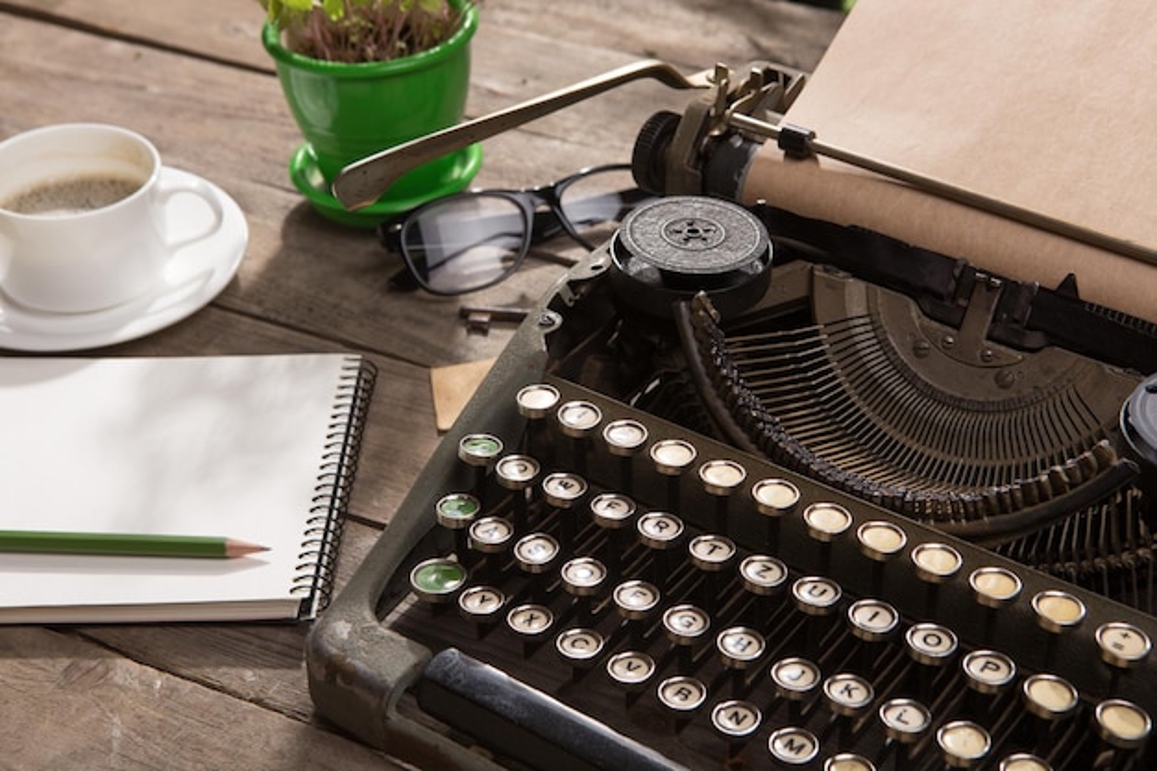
Along whichever side is longest, how long is the typewriter ribbon spool at 690,256, in cm?
5.8 centimetres
How far would I have to move to get from the eyeglasses at 507,226 to the typewriter ribbon spool at 690,256 in a straight line, in cm?
21.4 centimetres
the typewriter ribbon spool at 690,256 or the eyeglasses at 507,226 nearer to camera
The typewriter ribbon spool
